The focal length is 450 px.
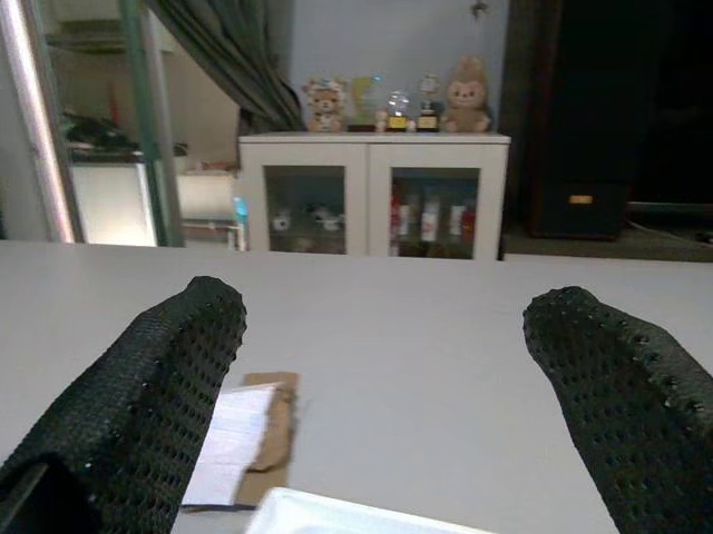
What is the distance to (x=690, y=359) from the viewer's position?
68 mm

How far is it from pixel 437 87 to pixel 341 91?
27.0 cm

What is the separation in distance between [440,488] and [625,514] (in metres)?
0.246

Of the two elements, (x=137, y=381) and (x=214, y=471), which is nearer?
(x=137, y=381)

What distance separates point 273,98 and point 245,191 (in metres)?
0.341

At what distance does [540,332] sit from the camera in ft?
0.325

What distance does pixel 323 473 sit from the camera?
0.311 metres

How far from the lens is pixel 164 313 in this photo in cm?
7.9

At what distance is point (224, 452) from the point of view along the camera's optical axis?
0.327 m

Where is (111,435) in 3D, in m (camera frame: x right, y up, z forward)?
(-0.031, -0.022, 0.058)

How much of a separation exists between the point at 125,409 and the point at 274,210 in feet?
3.856

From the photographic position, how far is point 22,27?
51.96 inches

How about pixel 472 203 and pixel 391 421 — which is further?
pixel 472 203

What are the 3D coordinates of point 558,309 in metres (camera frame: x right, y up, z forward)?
(0.043, -0.010, 0.094)

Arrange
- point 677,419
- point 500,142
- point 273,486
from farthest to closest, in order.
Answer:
point 500,142 > point 273,486 > point 677,419

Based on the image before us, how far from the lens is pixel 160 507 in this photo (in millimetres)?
67

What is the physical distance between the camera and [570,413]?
88 millimetres
